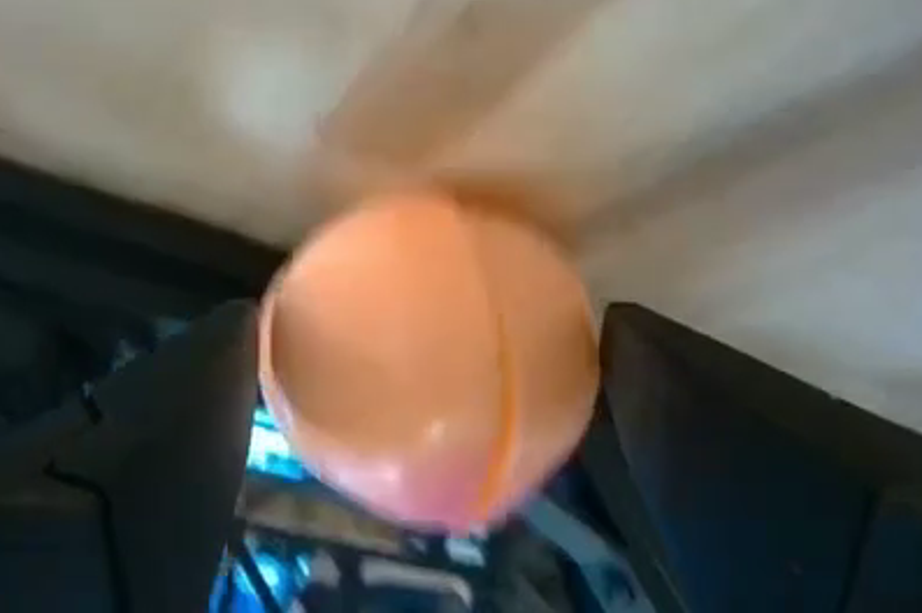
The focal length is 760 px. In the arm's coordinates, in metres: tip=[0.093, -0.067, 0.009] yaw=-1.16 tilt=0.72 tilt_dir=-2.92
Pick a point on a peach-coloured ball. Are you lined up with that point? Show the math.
Peach-coloured ball: pixel (428, 358)
Spot straight below the gripper: (433, 334)
Offset right in the image ≈ 0.000 m
Offset up in the image ≈ 0.002 m
Image right, in the arm's axes = (cos(yaw), sin(yaw)) = (cos(-1.16), sin(-1.16)) = (0.399, -0.917)
Image up, in the arm's axes = (-sin(yaw), cos(yaw)) = (0.917, 0.399)
Move = offset right × image right + offset up × image up = 0.000 × (0.399, -0.917) + 0.002 × (0.917, 0.399) = (0.002, 0.001) m
New position = tip + move = (0.093, -0.067) + (0.002, 0.001) = (0.095, -0.066) m
Distance to move = √(0.002² + 0.001²) = 0.002 m
Lined up (within 0.02 m)? 0.002 < 0.02, so yes
